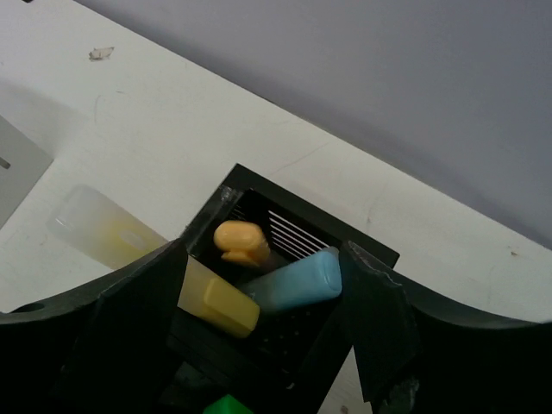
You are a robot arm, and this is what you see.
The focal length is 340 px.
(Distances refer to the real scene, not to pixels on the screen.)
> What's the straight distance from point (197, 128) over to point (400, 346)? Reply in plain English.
The distance is about 0.335 m.
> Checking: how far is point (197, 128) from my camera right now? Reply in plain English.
The depth is 0.369 m.
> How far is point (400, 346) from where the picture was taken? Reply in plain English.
Around 0.082 m.
